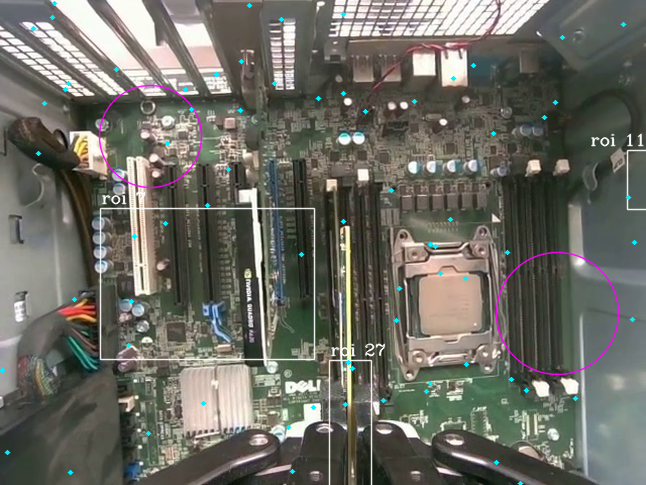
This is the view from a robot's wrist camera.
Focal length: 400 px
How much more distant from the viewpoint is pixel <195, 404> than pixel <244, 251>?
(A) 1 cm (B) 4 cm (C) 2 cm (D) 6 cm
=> (D)
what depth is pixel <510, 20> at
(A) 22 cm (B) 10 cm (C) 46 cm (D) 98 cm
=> (A)
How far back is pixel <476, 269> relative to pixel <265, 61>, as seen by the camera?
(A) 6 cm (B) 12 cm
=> (A)
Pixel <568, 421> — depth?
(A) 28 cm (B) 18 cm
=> (A)
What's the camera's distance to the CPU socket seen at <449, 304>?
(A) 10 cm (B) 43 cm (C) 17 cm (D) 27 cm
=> (D)
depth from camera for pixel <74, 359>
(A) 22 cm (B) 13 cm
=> (A)
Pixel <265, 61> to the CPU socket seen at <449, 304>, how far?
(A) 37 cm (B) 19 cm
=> (B)
